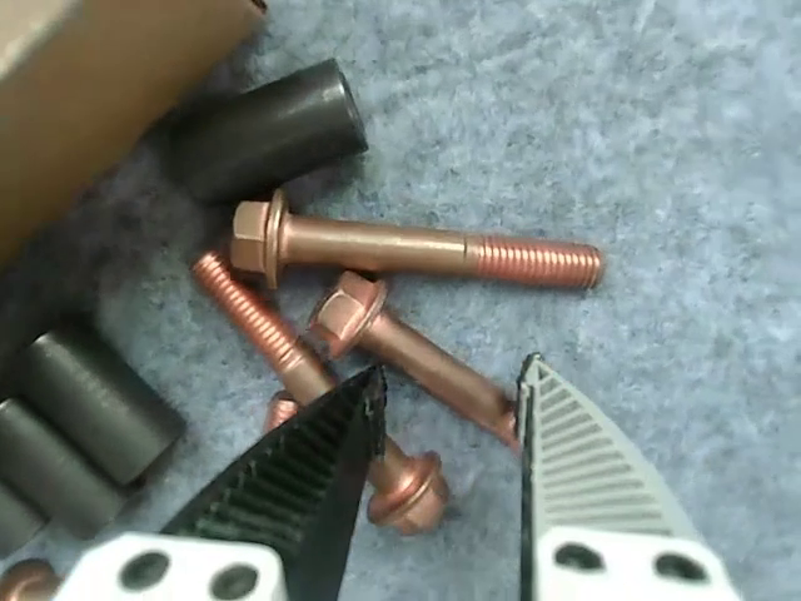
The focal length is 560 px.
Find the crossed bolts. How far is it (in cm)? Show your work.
Location: (413, 243)
Edge pixels: (232, 239), (532, 238)
Size in pixels = sqrt((532 - 232)^2 + (239 - 238)^2) = 300 px
True size ≈ 6.0 cm
Distance from the camera = focal length * true size / size in pixels = 560 * 6.0 / 300 = 11.2 cm
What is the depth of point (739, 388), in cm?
12.9
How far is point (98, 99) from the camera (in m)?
0.085
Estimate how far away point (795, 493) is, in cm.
13.5
